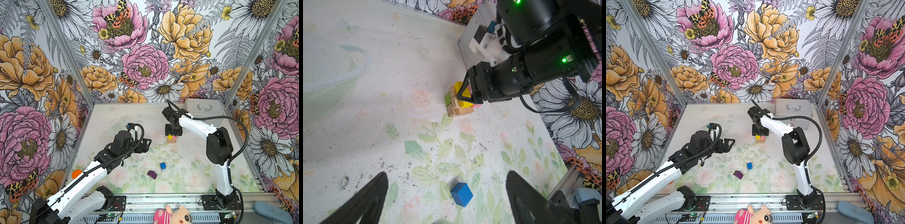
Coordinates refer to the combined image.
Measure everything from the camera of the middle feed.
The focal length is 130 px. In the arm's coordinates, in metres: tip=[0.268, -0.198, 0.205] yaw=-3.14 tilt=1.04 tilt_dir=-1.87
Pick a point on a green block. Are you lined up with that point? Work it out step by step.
Green block: pixel (447, 99)
Where the gripper would land if lowered vertically: (401, 181)
Offset right in the image ~ 0.090 m
Offset up in the image ~ 0.189 m
Image right, in the arm's axes = (cos(yaw), sin(yaw)) = (cos(-3.14), sin(-3.14)) = (-1.000, -0.002)
Image up, in the arm's axes = (-sin(yaw), cos(yaw)) = (0.002, -1.000)
Move = offset right * image right + offset up * image up = 0.090 * (-1.000, -0.002) + 0.189 * (0.002, -1.000) = (-0.090, -0.189) m
New position = tip + move = (0.268, -0.198) + (-0.090, -0.189) = (0.178, -0.387) m
Distance to move = sqrt((-0.090)**2 + (-0.189)**2) = 0.209 m
Lined up (within 0.02 m)? 0.209 >= 0.02, so no
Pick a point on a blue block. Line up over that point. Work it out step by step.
Blue block: pixel (461, 194)
Where the gripper would land if lowered vertically: (401, 181)
Offset right in the image ~ 0.118 m
Offset up in the image ~ -0.023 m
Image right, in the arm's axes = (cos(yaw), sin(yaw)) = (cos(-3.14), sin(-3.14)) = (-1.000, -0.002)
Image up, in the arm's axes = (-sin(yaw), cos(yaw)) = (0.002, -1.000)
Move = offset right * image right + offset up * image up = 0.118 * (-1.000, -0.002) + (-0.023) * (0.002, -1.000) = (-0.118, 0.023) m
New position = tip + move = (0.268, -0.198) + (-0.118, 0.023) = (0.150, -0.175) m
Distance to move = sqrt((-0.118)**2 + 0.023**2) = 0.120 m
Already lined up (within 0.02 m)? 0.120 >= 0.02, so no
